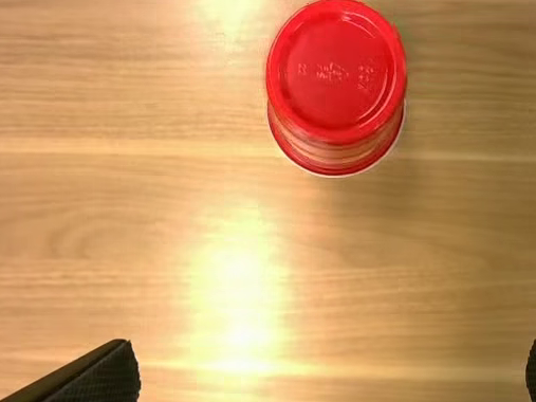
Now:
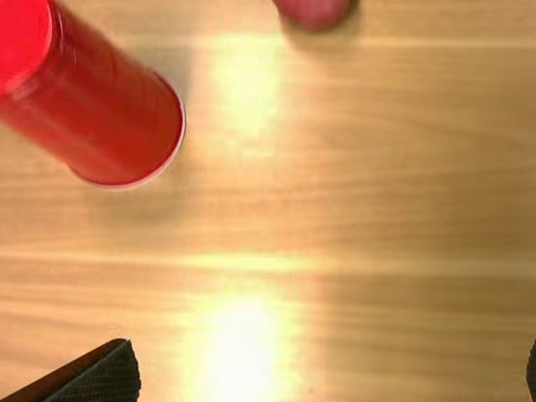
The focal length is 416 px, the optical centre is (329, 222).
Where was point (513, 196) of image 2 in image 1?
[516, 312]
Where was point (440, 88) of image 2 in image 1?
[460, 205]
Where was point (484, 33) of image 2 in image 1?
[512, 145]
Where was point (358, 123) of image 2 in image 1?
[376, 240]
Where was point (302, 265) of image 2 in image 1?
[321, 370]
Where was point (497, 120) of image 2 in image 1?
[512, 239]
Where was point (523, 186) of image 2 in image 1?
[527, 303]
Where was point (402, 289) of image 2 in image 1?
[408, 391]
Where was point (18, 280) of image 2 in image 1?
hidden
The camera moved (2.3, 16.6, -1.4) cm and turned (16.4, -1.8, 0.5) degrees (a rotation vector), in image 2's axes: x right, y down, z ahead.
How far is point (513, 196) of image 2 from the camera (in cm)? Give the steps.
Match in image 1: (516, 312)
Lens distortion: small
Without the rotation = (516, 312) rotated by (-16.4, 1.8, -0.5) degrees = (556, 450)
Disparity in y = 450 − 196 = 254 px
Pixels from centre = 450 − 222 = 228 px
Depth = (focal length × move down − pixels from centre × move ahead) ÷ disparity = (416 × 16.6 − 228 × (-1.4)) ÷ 254 = (6905.6 − (-319.2)) ÷ 254 = 7224.8 ÷ 254 = 28.4 cm
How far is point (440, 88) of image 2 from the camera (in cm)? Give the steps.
Match in image 1: (460, 205)
Lens distortion: small
Without the rotation = (460, 205) rotated by (-16.4, 1.8, -0.5) degrees = (479, 325)
Disparity in y = 325 − 88 = 237 px
Pixels from centre = 325 − 222 = 103 px
Depth = (focal length × move down − pixels from centre × move ahead) ÷ disparity = (416 × 16.6 − 103 × (-1.4)) ÷ 237 = (6905.6 − (-144.2)) ÷ 237 = 7049.8 ÷ 237 = 29.7 cm
